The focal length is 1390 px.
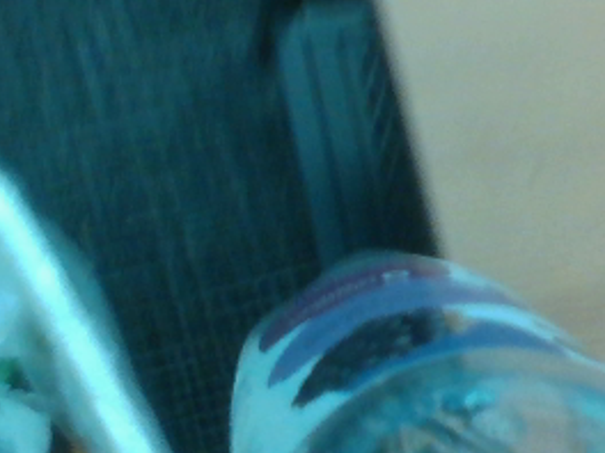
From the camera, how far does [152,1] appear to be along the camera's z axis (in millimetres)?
909

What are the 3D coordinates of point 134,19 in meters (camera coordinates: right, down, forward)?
(-0.111, -0.137, 0.906)

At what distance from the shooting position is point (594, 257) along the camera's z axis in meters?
0.441

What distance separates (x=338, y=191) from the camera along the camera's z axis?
0.774m

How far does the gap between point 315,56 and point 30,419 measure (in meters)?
0.296

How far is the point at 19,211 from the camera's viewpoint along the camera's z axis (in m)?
0.492

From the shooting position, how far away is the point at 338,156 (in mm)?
774

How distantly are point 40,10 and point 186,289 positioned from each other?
0.682 feet

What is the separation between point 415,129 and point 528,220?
0.148ft

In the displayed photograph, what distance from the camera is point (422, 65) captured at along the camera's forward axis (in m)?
0.446

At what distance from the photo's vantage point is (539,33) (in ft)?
1.479

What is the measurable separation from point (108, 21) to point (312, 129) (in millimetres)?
201

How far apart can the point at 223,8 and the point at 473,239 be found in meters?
0.507

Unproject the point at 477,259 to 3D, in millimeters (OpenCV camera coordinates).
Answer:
(54, 10, 440)

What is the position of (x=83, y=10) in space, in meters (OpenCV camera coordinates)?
(-0.144, -0.143, 0.902)

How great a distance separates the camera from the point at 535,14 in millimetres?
452

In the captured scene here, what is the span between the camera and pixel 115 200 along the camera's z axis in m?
0.890
